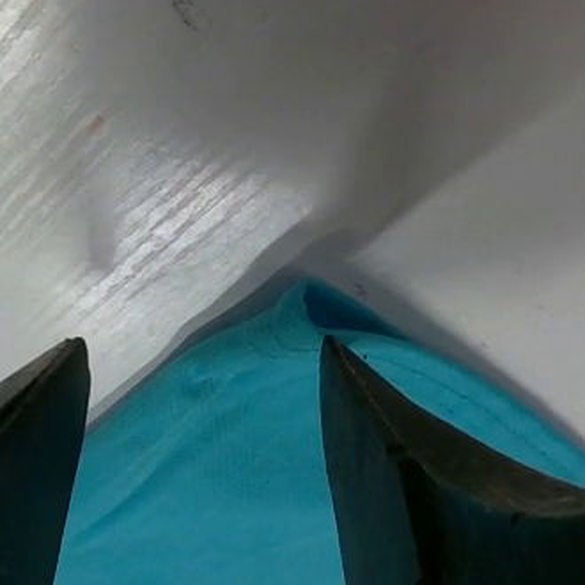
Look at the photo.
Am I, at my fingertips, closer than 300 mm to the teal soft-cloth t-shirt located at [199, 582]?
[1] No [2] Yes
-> [2]
